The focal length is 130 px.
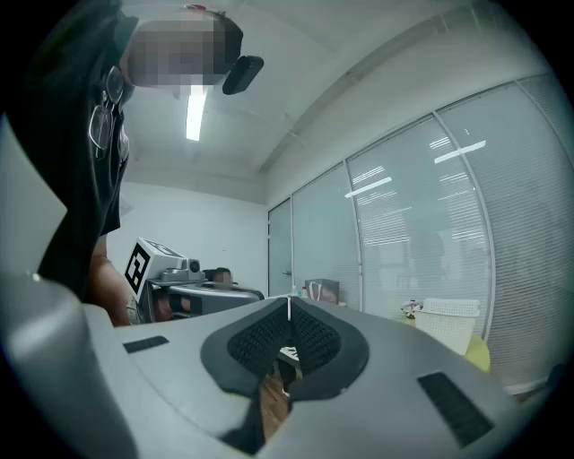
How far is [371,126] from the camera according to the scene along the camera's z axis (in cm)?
112.1

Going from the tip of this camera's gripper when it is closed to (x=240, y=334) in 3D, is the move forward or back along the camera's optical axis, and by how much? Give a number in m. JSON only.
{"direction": "back", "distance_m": 0.048}

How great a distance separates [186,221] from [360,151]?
2.922 meters

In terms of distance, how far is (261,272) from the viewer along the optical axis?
2628mm

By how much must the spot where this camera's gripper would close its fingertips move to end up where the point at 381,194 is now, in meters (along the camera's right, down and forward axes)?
(0.856, -0.375, 0.970)

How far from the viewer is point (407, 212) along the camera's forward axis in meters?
0.885

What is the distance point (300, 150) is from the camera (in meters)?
2.144

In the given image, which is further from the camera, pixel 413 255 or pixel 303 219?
pixel 303 219

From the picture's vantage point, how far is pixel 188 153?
2.268 meters

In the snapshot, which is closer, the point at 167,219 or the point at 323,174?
the point at 323,174

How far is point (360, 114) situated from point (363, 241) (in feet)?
4.904

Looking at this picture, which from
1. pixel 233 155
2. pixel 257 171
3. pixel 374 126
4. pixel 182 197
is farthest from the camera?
pixel 257 171

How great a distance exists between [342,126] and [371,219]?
127.2 cm

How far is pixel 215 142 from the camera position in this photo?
216.4 cm

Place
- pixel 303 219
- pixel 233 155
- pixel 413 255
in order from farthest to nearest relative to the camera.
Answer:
1. pixel 233 155
2. pixel 303 219
3. pixel 413 255

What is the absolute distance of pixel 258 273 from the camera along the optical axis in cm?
259.7

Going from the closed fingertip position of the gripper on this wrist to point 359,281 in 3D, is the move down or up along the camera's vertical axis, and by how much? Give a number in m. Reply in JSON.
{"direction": "down", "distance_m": 0.433}

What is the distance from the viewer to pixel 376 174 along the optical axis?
1124mm

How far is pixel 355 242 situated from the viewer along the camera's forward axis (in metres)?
1.248

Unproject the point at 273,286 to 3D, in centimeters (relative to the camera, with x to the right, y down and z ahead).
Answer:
(-26.9, 107.2, 243.1)

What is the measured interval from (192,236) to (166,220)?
1.947 feet

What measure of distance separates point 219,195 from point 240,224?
74.1 centimetres

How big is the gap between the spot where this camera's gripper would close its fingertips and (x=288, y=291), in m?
2.152

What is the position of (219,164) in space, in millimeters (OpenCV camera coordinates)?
(-1520, -1431, 2640)

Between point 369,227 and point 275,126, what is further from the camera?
point 275,126

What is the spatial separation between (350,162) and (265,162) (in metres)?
2.121

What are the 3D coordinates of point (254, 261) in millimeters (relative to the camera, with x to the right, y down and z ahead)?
(-676, 634, 2610)
